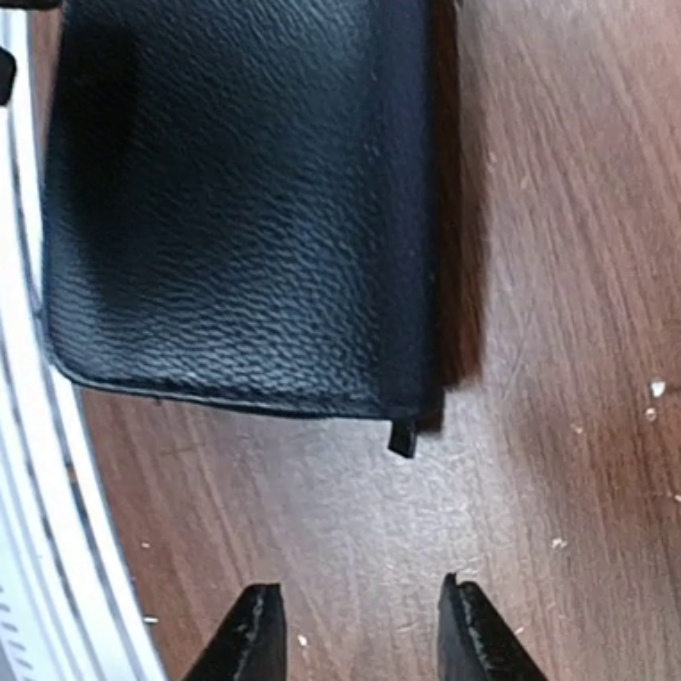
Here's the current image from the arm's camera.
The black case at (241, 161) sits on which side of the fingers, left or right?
Left.
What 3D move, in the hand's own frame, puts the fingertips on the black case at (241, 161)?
26 millimetres left, then 60 millimetres up, then 70 millimetres forward.
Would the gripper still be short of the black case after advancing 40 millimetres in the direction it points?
Yep.
